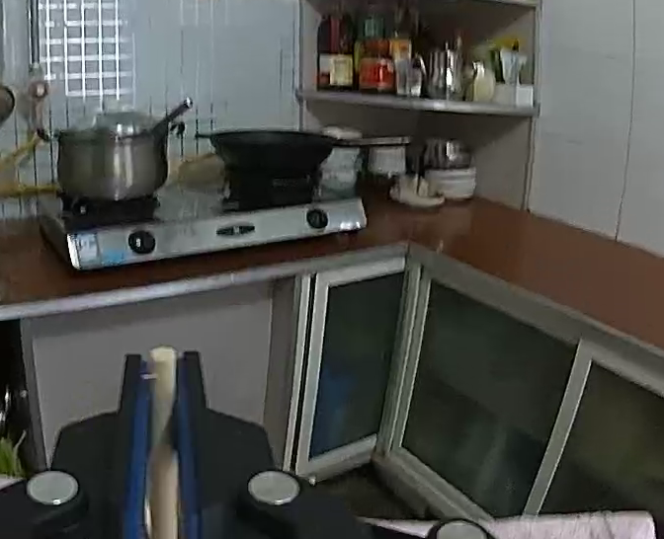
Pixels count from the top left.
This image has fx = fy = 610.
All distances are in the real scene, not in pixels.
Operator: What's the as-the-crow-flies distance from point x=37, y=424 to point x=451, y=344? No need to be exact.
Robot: About 0.97 metres
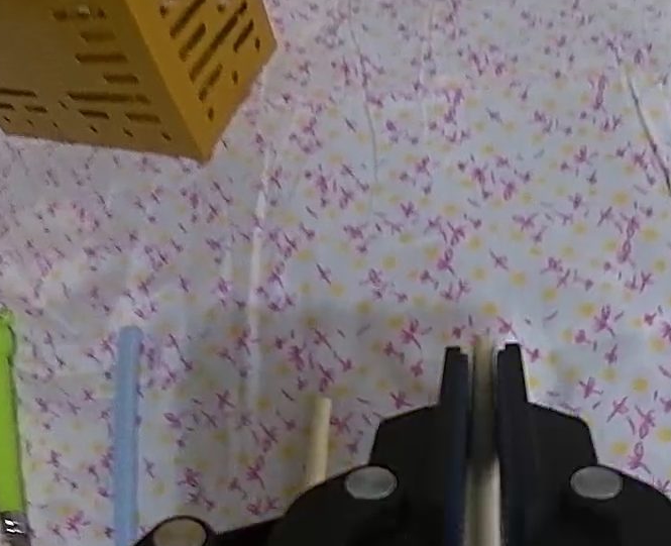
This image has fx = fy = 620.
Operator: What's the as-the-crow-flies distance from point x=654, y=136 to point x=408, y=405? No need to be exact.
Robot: About 0.13 metres
